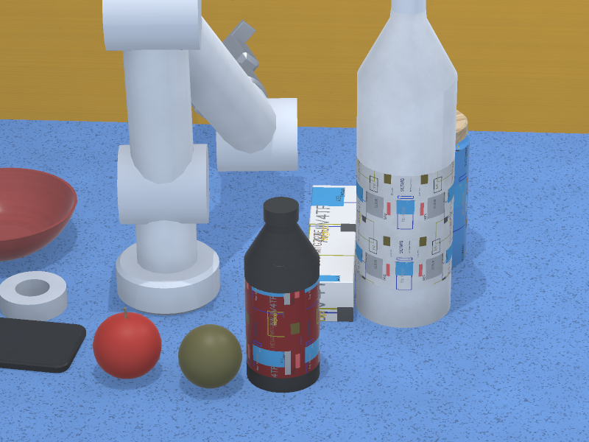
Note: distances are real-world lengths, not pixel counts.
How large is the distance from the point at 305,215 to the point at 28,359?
374mm

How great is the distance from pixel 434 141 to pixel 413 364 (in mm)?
199

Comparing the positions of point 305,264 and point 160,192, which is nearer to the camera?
point 305,264

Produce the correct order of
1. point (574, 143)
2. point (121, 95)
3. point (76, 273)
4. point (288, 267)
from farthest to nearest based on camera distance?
point (121, 95), point (574, 143), point (76, 273), point (288, 267)

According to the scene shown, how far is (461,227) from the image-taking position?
1.938m

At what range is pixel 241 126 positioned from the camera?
1.946 m

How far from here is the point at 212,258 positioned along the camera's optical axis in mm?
1909

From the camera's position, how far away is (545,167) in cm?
214.8

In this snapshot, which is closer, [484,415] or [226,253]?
[484,415]

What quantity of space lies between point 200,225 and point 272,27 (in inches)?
15.49

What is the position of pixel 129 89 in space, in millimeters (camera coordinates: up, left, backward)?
(114, 143, -1782)

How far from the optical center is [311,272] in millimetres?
1728

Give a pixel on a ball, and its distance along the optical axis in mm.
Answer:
(210,356), 1744 mm

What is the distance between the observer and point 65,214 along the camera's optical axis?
2006 millimetres

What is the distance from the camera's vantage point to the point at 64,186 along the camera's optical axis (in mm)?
2026

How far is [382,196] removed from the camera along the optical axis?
5.929ft

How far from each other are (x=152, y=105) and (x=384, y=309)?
28.5 cm

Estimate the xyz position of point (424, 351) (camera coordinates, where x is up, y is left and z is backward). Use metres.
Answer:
(-0.117, -0.116, -1.828)
